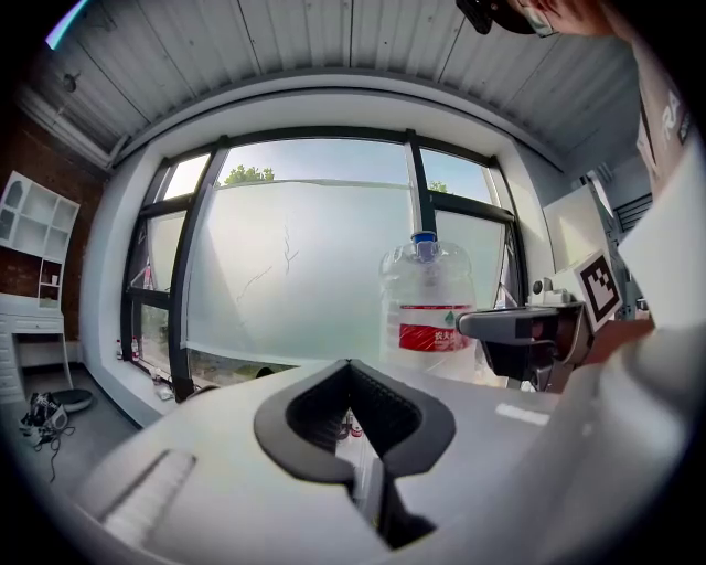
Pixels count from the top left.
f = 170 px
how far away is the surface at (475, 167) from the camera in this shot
approximately 124.8 centimeters
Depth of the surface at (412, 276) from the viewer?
approximately 36.6 centimeters
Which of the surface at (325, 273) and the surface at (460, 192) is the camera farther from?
the surface at (460, 192)
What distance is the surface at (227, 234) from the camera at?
approximately 102.7 centimeters
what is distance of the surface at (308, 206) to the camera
approximately 106.6 centimeters
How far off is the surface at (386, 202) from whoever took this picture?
approximately 109.0 centimeters
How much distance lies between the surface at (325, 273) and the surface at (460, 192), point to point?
approximately 131.8 centimeters
